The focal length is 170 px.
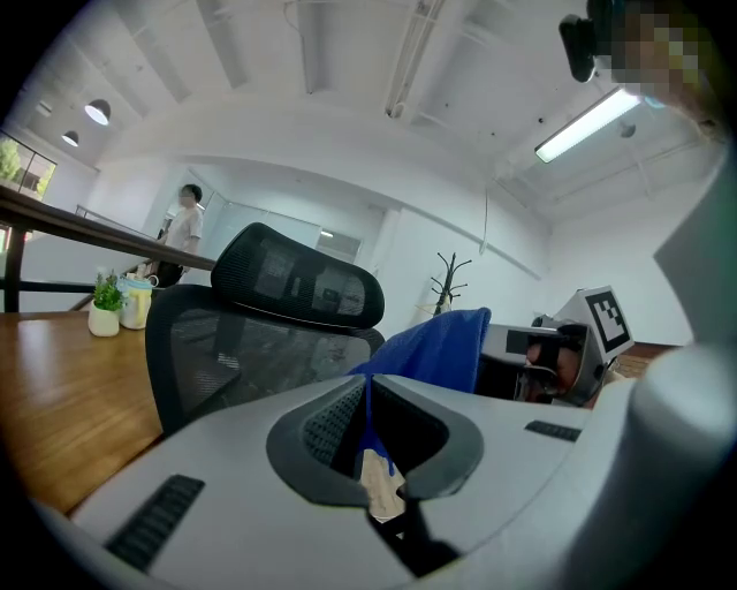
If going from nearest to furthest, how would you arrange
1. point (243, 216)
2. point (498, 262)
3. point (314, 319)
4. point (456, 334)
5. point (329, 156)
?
point (456, 334) < point (314, 319) < point (329, 156) < point (498, 262) < point (243, 216)

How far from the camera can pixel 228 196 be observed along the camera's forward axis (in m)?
3.110

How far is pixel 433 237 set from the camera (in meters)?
1.730

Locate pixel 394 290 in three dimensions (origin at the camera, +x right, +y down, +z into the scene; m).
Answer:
(0.264, -0.008, 1.666)

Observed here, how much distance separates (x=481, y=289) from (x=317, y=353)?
202.2 cm

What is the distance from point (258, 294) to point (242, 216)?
4.371 meters

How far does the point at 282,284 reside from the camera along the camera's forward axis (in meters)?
0.311

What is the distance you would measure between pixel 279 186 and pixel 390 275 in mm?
3334

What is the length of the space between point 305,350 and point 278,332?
0.074m

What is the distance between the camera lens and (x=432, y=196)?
171.7 cm

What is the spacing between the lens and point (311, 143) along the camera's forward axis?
1.557m

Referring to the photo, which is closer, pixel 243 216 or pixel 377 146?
pixel 377 146

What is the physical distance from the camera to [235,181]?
2.952m

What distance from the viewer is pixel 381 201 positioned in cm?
175.2

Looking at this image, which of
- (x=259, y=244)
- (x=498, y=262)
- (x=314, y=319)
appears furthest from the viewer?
(x=498, y=262)

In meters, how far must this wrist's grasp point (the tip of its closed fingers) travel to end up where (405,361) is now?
0.030

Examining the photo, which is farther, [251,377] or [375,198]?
[375,198]

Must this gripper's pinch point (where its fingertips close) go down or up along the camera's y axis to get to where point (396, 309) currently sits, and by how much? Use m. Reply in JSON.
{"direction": "down", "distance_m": 0.117}

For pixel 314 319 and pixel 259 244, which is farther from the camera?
pixel 314 319

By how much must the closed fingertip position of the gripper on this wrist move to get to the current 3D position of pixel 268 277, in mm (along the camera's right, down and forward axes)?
(-183, -80, 177)

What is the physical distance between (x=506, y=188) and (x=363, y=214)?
2717mm

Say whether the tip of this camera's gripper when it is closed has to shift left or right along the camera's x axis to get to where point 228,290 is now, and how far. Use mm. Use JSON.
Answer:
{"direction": "left", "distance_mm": 220}

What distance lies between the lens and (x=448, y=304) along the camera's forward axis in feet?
4.580

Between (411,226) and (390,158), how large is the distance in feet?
2.795

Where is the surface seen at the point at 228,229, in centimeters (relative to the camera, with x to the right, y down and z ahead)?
(-313.8, -140.6, 321.7)

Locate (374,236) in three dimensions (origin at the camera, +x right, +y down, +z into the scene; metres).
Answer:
(0.169, -1.199, 3.684)

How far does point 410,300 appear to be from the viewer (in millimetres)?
1676
